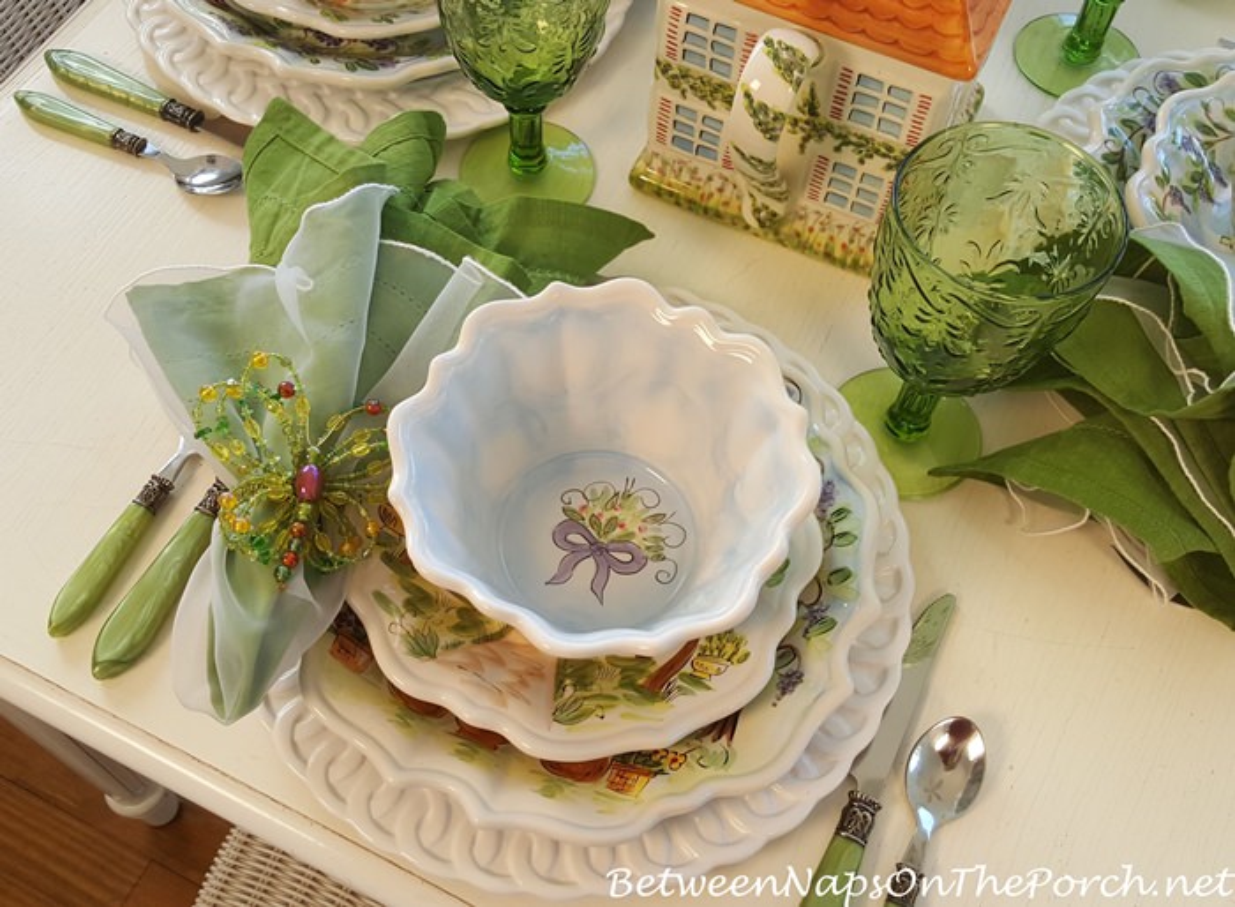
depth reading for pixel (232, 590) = 0.76 m
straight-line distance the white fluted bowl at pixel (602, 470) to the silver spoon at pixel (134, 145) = 0.34 m
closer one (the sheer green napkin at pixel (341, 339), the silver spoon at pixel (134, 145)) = the sheer green napkin
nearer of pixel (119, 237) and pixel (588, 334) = pixel (588, 334)
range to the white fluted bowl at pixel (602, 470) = 0.85 m
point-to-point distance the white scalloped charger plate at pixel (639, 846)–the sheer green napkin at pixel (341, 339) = 0.26 m
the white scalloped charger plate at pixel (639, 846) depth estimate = 0.77 m
